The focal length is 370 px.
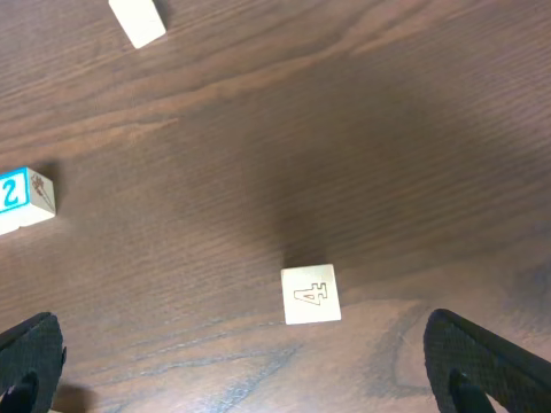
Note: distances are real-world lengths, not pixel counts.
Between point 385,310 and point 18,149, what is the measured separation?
0.984 ft

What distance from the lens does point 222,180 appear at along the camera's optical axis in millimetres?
263

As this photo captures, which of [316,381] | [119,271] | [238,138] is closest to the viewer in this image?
[316,381]

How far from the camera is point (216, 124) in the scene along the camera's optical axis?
27.7 cm

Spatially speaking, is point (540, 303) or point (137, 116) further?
point (137, 116)

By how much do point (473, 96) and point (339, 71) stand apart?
3.66 inches

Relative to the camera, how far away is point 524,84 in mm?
269

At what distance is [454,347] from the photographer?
84 millimetres

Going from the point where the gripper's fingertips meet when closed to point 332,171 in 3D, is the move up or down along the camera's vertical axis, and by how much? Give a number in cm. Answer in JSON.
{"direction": "up", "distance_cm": 5.8}

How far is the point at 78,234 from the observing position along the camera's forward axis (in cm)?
25.8

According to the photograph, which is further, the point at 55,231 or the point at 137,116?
the point at 137,116

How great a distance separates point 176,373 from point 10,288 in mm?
138

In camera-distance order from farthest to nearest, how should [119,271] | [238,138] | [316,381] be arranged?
[238,138], [119,271], [316,381]

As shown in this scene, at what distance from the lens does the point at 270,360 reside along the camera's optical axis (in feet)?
0.744

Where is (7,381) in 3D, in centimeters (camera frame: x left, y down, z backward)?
(5.6, 3.7, -7.3)

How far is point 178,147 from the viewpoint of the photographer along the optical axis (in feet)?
0.897

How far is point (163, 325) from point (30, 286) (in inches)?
4.14

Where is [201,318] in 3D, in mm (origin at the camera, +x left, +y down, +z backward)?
(48, 72, -236)

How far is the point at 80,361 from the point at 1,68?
26.8 cm

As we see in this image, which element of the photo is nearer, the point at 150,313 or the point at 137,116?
the point at 150,313

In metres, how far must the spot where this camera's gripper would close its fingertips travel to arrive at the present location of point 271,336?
0.144

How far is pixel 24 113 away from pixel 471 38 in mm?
355

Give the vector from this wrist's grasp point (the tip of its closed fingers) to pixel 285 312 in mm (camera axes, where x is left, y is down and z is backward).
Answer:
(-15, 29, -130)

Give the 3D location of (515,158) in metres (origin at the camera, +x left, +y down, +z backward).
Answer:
(-0.153, -0.031, -0.254)

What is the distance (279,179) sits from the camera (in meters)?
0.260

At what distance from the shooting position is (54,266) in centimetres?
25.2

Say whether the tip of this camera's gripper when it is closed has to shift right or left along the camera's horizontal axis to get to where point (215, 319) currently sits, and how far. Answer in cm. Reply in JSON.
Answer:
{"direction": "left", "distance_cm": 2.9}
